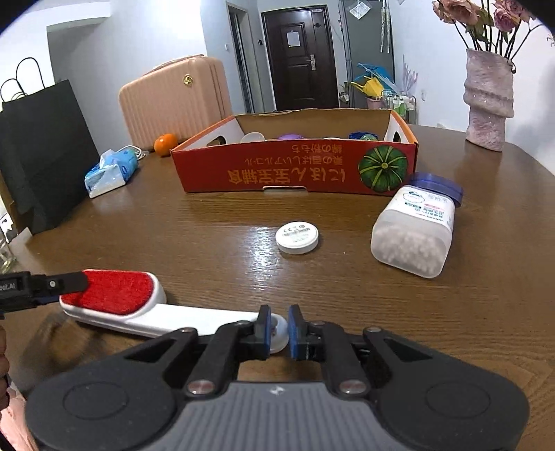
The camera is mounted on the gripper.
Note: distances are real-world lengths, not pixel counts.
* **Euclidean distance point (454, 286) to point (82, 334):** 13.3 inches
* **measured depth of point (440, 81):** 40.9 inches
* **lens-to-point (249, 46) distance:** 121.7 inches
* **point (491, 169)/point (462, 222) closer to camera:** point (462, 222)
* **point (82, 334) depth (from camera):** 7.3 inches
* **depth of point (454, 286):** 6.9 inches
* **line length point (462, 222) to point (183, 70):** 25.8 inches
